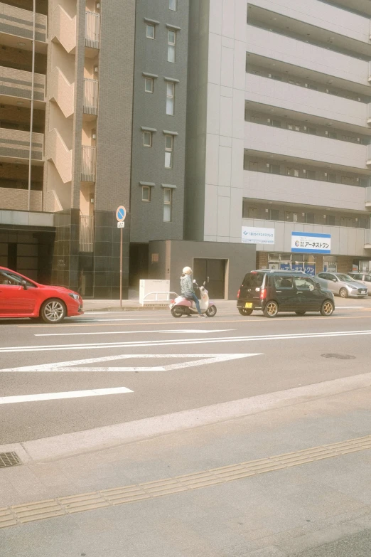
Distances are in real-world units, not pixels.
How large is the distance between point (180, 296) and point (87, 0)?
18515mm

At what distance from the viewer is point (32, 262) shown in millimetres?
34719

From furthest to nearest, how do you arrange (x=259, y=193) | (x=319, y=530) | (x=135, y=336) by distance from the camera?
(x=259, y=193)
(x=135, y=336)
(x=319, y=530)

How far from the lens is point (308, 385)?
8.77 meters

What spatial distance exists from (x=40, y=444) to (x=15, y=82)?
30135 mm

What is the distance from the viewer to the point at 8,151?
105 feet

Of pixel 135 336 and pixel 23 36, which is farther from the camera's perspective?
pixel 23 36

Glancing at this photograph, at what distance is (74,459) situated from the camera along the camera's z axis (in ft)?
17.1

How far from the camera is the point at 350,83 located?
48.8 metres

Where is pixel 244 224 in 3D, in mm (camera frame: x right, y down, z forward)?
(4271, -3887, 43188)

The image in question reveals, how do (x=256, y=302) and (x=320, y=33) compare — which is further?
(x=320, y=33)

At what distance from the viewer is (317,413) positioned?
6949mm

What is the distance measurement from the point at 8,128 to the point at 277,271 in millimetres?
20369

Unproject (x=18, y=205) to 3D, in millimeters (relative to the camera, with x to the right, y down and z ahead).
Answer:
(-9056, -3922, 32469)

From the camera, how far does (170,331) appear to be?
1530cm

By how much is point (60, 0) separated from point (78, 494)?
31970 millimetres

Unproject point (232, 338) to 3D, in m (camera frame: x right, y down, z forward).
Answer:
(1.12, 1.41, 14.16)

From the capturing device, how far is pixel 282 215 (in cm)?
4697

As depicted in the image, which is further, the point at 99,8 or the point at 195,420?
the point at 99,8

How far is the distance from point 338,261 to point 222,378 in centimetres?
4256

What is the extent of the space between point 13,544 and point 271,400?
471 centimetres

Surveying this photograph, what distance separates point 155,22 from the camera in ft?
115

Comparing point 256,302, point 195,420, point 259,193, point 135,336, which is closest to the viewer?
point 195,420
